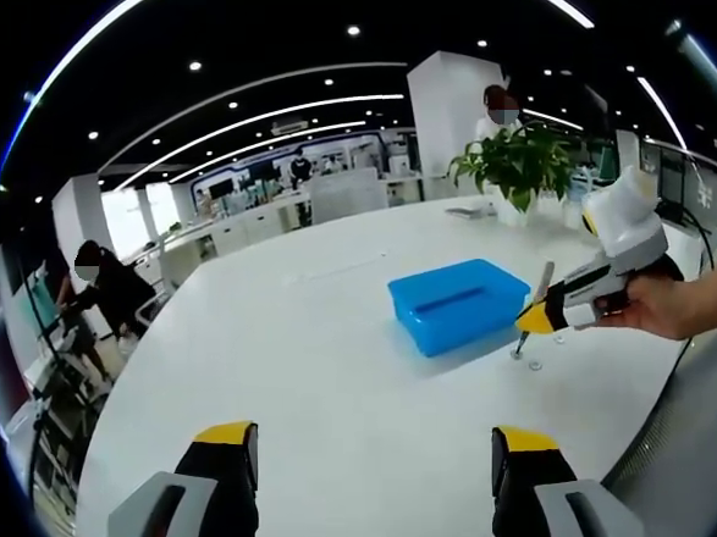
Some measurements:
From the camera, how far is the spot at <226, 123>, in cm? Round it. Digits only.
359
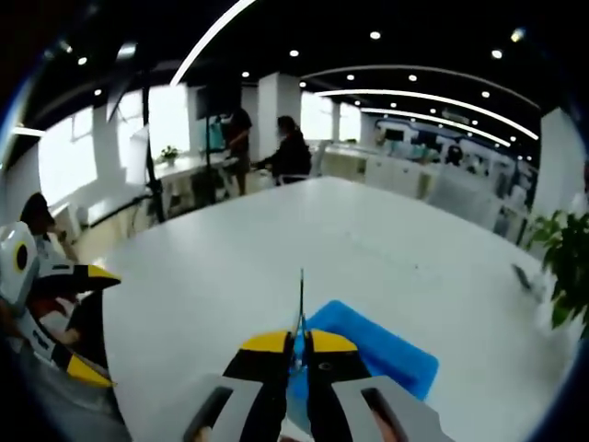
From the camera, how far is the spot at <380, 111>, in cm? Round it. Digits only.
423
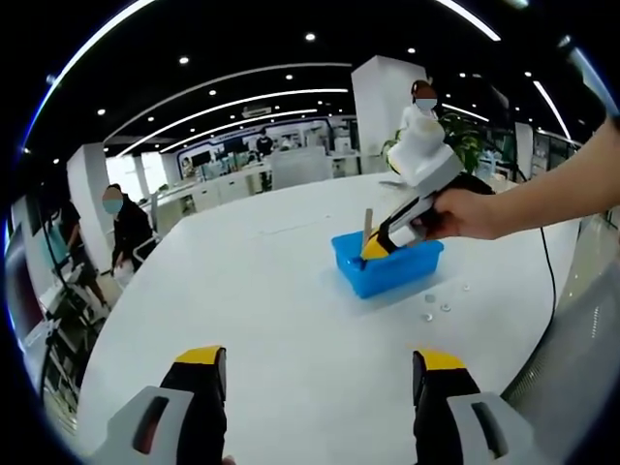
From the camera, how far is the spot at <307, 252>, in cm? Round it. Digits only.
44
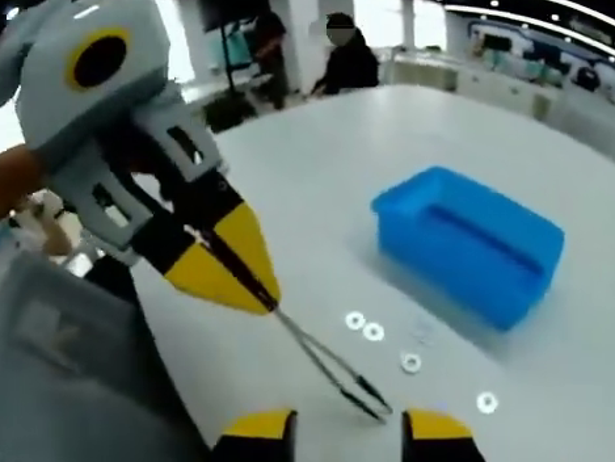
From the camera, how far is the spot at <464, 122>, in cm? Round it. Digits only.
58
